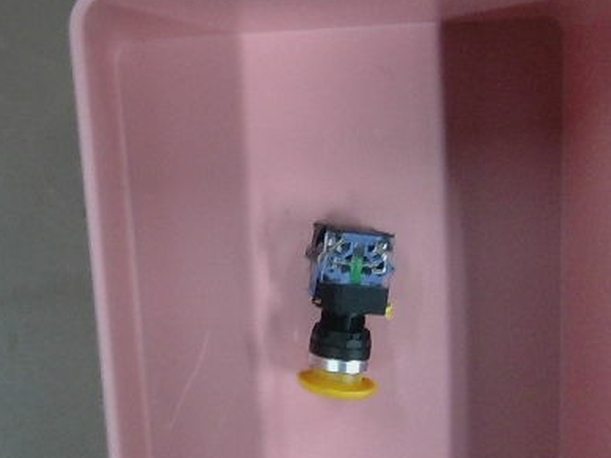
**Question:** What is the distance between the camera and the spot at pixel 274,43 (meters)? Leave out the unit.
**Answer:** 0.344

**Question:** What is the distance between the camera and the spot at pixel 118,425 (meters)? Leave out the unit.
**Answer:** 0.259

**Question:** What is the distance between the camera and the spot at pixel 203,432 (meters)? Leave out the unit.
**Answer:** 0.364

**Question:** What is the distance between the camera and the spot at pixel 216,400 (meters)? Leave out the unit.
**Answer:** 0.363

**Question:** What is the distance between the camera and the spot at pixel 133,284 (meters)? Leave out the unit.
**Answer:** 0.345

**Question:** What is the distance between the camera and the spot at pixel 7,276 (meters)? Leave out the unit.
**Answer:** 0.335

